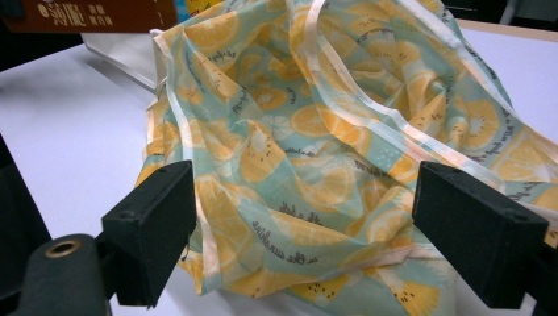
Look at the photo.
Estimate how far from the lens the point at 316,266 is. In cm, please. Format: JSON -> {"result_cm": 13.4}
